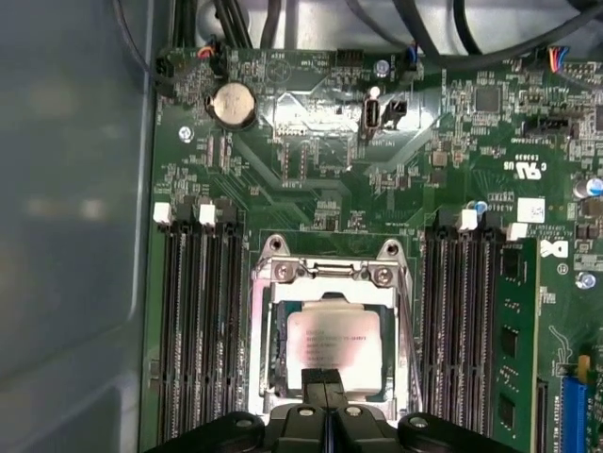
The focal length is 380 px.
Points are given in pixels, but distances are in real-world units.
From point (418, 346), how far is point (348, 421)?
83mm

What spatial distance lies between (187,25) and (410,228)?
15.9cm

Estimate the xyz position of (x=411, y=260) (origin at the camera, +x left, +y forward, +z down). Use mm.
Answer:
(-53, 178, 14)

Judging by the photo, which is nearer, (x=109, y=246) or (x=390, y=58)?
(x=109, y=246)

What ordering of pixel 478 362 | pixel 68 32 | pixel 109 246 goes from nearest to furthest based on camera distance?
pixel 68 32 → pixel 109 246 → pixel 478 362

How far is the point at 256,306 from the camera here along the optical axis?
0.177 m

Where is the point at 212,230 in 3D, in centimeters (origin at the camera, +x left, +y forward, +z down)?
(4.0, 17.2, 0.0)

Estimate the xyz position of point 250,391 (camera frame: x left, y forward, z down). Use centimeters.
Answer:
(2.4, 17.7, 7.6)

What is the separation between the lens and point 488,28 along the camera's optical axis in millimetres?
195

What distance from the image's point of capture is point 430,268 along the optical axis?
177 millimetres

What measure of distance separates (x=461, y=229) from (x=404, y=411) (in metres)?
0.090

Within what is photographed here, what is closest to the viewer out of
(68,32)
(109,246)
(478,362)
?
(68,32)

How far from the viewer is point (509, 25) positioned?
0.638ft

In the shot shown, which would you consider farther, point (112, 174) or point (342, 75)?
point (342, 75)

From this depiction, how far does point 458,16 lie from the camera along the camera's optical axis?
0.612ft

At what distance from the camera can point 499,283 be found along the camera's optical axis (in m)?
0.170

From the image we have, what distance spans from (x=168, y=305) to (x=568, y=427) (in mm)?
195

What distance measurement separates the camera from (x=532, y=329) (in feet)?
0.480

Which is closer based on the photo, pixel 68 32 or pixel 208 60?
pixel 68 32

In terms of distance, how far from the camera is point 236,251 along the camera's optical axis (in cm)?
17.9

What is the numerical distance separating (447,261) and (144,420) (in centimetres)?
16.3

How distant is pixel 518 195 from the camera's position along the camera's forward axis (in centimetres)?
17.9

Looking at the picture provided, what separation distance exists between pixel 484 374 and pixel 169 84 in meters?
0.205
